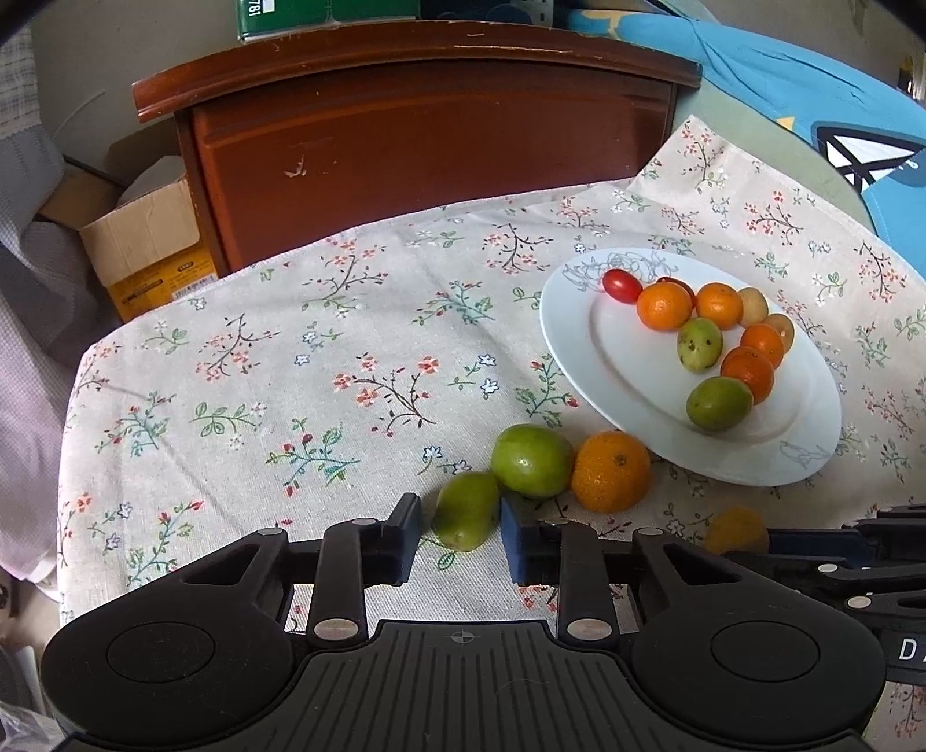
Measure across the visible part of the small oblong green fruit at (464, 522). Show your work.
True size ≈ 3.1 cm
Edges: (461, 551), (470, 472)
Apparent size = √((470 − 461)² + (551 − 472)²) = 80 px
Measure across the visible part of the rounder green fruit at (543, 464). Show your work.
True size ≈ 3.3 cm
Edges: (491, 450), (572, 472)
Apparent size = √((572 − 491)² + (472 − 450)²) = 84 px
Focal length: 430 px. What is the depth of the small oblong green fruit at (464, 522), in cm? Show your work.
Depth = focal length × true size ÷ apparent size = 430 × 3.1 ÷ 80 = 16.7 cm
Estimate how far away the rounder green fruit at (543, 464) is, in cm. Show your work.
Depth = focal length × true size ÷ apparent size = 430 × 3.3 ÷ 84 = 16.9 cm
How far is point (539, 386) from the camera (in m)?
0.219
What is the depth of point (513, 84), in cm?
26.7
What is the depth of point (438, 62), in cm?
23.2
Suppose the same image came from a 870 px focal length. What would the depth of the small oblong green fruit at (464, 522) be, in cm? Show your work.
Depth = focal length × true size ÷ apparent size = 870 × 3.1 ÷ 80 = 33.7 cm
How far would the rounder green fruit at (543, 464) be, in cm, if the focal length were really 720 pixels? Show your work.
Depth = focal length × true size ÷ apparent size = 720 × 3.3 ÷ 84 = 28.3 cm
